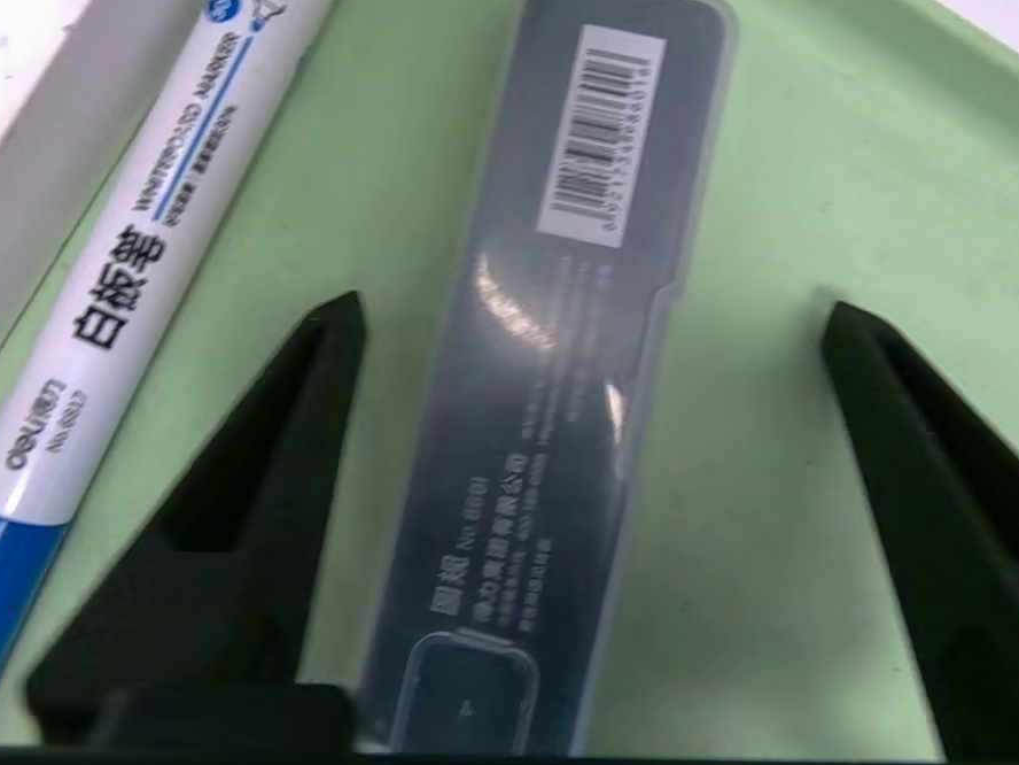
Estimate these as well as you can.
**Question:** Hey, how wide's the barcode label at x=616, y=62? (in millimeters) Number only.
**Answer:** 13

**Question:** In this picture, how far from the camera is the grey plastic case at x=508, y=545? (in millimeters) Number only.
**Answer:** 107

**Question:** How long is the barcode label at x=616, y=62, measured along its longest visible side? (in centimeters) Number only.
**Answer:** 3.5

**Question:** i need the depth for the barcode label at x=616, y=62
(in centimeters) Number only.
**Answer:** 11.7

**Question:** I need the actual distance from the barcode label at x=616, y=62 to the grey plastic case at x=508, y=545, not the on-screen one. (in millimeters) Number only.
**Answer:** 76

